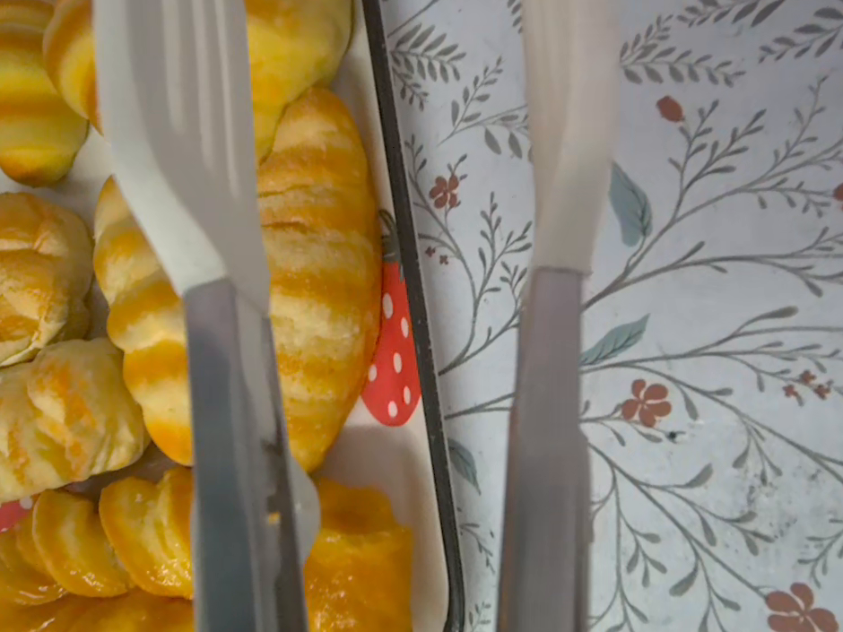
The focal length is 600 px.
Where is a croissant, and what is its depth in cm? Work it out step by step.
Pixel: (38, 426)
Opposite edges: (16, 365), (55, 487)
Span in pixels = √((55 - 16)² + (487 - 365)²) = 128 px
True span ≈ 5.5 cm
Depth = focal length × true span / span in pixels = 600 × 5.5 / 128 = 25.8 cm
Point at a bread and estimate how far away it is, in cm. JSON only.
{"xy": [20, 123], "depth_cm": 29.2}
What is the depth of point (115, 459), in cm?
26.9
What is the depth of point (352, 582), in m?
0.203
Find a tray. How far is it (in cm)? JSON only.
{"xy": [384, 455], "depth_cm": 24.7}
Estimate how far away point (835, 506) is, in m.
0.190
